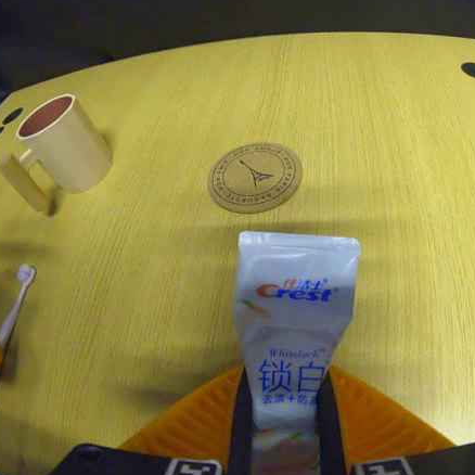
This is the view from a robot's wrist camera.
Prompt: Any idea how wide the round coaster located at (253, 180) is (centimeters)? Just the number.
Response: 8.7

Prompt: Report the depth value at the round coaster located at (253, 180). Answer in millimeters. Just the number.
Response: 317

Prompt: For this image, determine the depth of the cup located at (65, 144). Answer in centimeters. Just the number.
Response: 29.6

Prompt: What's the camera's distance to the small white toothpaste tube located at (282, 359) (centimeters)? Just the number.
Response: 11.8

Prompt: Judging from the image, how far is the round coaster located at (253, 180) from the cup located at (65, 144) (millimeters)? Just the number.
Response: 198

